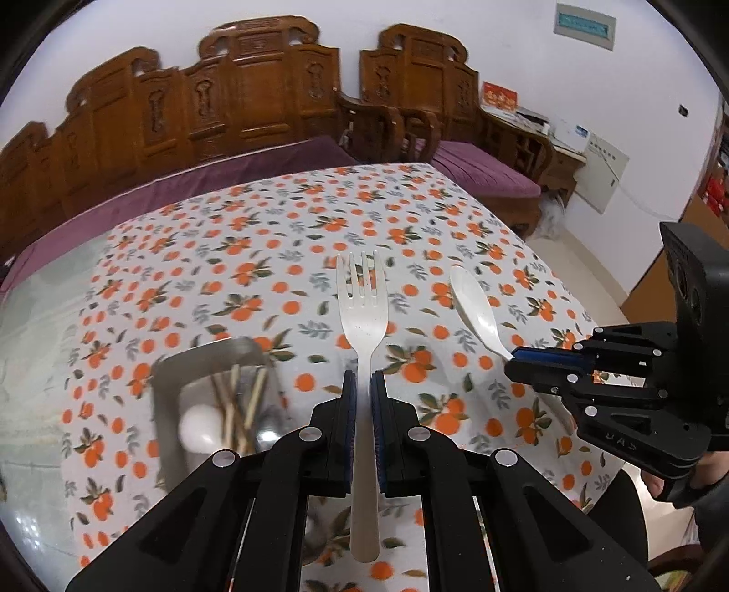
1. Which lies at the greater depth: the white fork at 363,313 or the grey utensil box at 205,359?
grey utensil box
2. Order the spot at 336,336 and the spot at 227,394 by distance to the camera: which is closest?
spot at 227,394
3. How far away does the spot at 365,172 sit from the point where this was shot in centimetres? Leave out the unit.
61.2
